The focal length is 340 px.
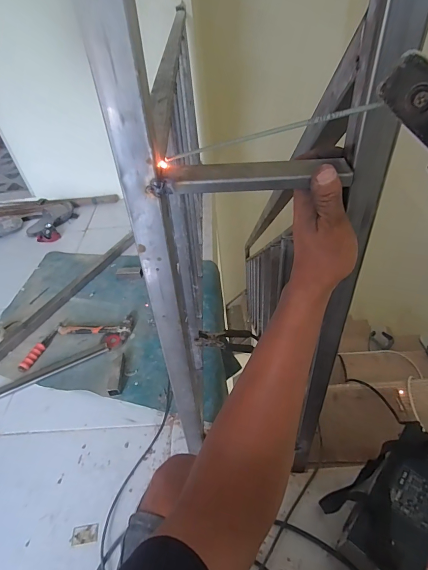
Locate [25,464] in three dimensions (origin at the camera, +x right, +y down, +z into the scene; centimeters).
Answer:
(-49.3, 46.9, 87.8)

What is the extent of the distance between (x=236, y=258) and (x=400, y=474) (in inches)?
73.16

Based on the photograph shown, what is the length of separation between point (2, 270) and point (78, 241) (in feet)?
1.15

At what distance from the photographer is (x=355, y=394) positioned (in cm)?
101.1

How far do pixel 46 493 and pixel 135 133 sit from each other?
0.91 metres

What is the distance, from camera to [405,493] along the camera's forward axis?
1.969 feet

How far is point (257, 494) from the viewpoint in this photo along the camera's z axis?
0.982 feet

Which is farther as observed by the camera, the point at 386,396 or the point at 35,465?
the point at 386,396

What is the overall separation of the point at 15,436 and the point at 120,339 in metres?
0.39

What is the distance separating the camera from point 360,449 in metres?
0.90

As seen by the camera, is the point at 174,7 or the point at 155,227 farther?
the point at 174,7

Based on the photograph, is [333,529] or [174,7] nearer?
[333,529]

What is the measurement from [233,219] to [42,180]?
1.18 metres

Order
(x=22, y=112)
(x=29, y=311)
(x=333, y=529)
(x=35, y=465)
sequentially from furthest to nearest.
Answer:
(x=22, y=112), (x=29, y=311), (x=35, y=465), (x=333, y=529)

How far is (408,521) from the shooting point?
1.872 ft

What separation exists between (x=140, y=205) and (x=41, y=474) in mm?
862

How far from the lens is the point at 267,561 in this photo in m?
0.68

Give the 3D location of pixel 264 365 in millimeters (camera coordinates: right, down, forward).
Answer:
(49, 79, 325)

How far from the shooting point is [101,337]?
115.9 cm

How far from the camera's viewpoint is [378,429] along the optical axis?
91.8cm

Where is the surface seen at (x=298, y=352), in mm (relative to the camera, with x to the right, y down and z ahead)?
(82, 65, 324)

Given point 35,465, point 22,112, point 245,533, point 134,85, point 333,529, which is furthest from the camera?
point 22,112

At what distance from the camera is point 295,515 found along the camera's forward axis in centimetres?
73.9
